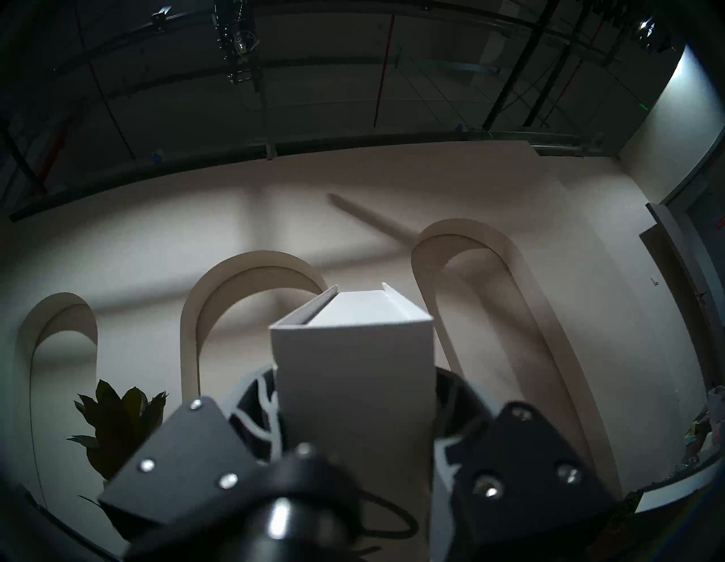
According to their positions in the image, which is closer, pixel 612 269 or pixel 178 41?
pixel 612 269

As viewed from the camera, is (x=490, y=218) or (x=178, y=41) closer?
(x=490, y=218)

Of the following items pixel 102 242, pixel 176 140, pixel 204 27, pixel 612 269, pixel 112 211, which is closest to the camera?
pixel 102 242

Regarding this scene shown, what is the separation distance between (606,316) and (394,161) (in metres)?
1.82

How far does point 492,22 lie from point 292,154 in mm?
2391

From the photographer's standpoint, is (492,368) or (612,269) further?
(612,269)

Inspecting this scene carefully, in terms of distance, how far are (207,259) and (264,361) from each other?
25.95 inches

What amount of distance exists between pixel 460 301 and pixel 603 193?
2.36 meters

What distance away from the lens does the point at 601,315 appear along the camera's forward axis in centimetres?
157.7

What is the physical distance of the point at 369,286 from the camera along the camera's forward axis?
1.53m

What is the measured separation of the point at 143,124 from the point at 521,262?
428.6 centimetres

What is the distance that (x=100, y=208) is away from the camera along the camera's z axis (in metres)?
1.62

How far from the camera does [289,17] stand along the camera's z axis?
8.002ft

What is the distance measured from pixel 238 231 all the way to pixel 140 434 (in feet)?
3.77

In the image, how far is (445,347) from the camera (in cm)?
160.9

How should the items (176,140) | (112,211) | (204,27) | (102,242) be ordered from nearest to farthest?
1. (102,242)
2. (112,211)
3. (204,27)
4. (176,140)

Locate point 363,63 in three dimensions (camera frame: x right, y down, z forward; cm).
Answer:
(5.6, -269.6, 309.6)

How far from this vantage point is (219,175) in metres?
1.83

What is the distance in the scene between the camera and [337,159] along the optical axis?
6.550ft

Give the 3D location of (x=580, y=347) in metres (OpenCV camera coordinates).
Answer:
(1.312, 0.383, 1.463)

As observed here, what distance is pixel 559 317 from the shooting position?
154.1 cm

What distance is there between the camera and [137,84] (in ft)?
7.96

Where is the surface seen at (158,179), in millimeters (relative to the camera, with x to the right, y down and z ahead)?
(-1426, -733, 1775)
